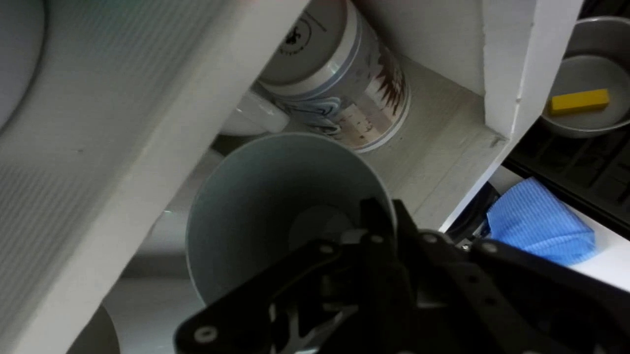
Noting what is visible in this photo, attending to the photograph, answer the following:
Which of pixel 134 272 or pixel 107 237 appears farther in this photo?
pixel 134 272

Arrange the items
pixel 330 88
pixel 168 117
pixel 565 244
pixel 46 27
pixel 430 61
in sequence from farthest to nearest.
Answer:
pixel 565 244 > pixel 430 61 > pixel 330 88 > pixel 46 27 > pixel 168 117

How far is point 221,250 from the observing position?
0.175m

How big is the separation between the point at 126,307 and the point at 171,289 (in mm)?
41

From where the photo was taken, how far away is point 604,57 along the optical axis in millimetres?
633

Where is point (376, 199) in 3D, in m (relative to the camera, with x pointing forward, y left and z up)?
(0.163, -0.027, -0.009)

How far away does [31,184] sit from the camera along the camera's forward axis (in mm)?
108

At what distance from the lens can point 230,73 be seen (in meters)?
0.094

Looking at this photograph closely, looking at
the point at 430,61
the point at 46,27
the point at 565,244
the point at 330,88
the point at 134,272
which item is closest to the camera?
the point at 46,27

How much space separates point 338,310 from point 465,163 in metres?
0.178

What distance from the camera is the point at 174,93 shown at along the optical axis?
8.9 centimetres

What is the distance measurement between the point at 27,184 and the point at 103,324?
109mm

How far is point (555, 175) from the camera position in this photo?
64.5cm

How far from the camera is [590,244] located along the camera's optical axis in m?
0.622

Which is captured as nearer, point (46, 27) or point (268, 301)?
point (268, 301)

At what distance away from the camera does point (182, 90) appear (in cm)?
8.9

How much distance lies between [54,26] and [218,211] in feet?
0.304

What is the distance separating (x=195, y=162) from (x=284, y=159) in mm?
76

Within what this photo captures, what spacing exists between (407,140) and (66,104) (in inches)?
8.91

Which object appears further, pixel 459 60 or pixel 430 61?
pixel 430 61

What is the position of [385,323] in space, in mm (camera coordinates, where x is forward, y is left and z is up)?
(79, -15, -31)

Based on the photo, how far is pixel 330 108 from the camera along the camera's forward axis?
224 millimetres

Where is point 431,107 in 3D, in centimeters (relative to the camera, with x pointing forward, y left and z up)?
(27.8, -8.8, 5.6)
